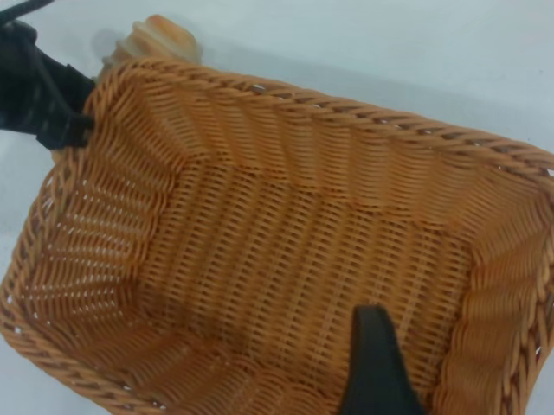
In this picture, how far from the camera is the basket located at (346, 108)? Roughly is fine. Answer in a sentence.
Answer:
It's roughly 30 centimetres from the lens.
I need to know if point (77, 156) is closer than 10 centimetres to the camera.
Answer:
No.
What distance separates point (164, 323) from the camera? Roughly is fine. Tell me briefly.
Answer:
Estimated at 37 centimetres.
